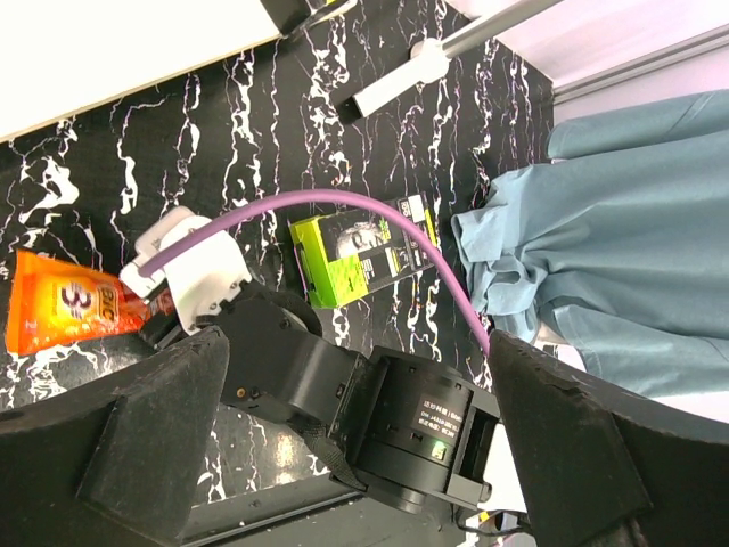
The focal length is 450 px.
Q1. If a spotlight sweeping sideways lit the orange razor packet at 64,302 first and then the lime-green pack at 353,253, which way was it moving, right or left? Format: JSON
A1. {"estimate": "right"}

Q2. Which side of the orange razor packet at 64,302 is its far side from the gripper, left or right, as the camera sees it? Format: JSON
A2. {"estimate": "left"}

